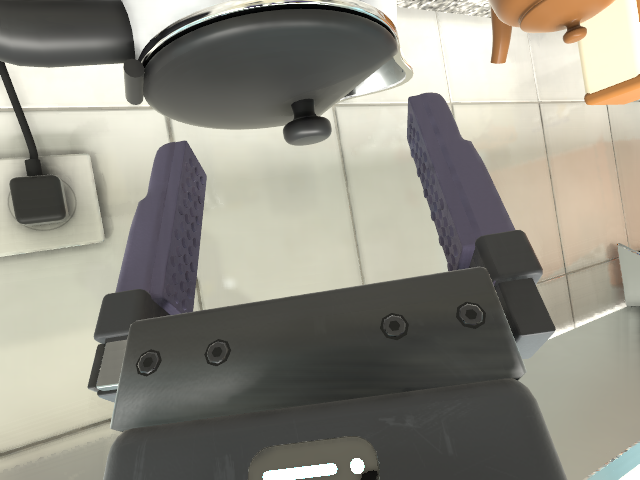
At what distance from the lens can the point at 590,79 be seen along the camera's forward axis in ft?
1.840

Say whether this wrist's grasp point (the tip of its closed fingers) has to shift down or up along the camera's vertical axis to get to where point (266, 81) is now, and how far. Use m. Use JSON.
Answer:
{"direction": "up", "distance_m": 0.032}

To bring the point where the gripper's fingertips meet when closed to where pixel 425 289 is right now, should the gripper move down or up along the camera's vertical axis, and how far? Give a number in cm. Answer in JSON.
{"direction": "down", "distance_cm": 4.2}

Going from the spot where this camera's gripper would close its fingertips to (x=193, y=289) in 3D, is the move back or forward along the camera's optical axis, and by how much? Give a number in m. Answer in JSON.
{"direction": "back", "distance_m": 0.017}

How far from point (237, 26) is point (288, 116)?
0.269 ft

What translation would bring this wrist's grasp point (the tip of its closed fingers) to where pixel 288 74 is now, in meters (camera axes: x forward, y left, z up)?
(0.030, 0.006, 0.034)

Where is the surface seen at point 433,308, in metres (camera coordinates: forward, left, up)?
(0.067, -0.020, -0.012)

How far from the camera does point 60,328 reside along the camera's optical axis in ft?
1.185

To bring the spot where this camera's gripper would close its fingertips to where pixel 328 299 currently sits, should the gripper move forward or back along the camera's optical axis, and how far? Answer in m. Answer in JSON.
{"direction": "back", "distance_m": 0.055}

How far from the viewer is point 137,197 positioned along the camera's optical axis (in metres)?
0.395

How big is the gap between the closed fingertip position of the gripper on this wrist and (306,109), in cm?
6.7

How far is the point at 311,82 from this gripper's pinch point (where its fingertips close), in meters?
0.054

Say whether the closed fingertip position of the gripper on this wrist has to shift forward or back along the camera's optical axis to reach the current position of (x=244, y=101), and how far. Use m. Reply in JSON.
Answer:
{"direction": "forward", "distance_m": 0.049}

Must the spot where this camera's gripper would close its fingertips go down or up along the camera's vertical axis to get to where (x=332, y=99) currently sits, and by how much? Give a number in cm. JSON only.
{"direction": "up", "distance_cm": 3.9}

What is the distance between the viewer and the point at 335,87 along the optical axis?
0.592ft

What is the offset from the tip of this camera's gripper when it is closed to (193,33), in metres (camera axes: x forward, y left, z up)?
(0.005, 0.036, 0.037)

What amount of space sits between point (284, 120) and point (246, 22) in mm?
89

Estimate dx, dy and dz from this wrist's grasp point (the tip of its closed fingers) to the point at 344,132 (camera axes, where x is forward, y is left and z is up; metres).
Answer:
(0.377, -0.038, 0.106)

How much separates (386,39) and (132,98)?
10.8 cm

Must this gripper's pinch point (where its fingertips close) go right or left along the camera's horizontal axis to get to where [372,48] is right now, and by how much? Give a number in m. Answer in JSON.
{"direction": "right", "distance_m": 0.027}
